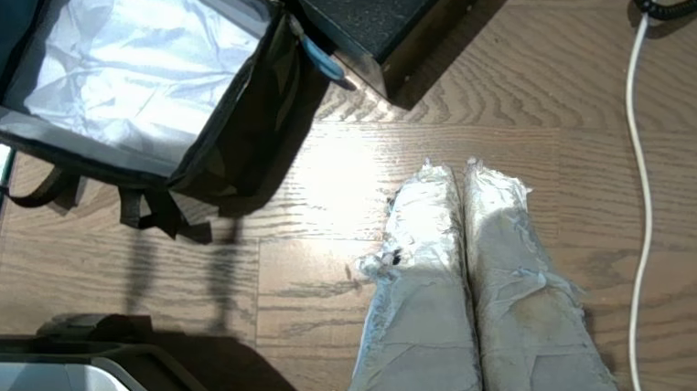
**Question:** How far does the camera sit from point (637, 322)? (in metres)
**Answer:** 0.616 m

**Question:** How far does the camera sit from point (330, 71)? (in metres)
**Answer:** 0.623 m

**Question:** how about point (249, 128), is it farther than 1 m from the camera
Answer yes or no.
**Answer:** No

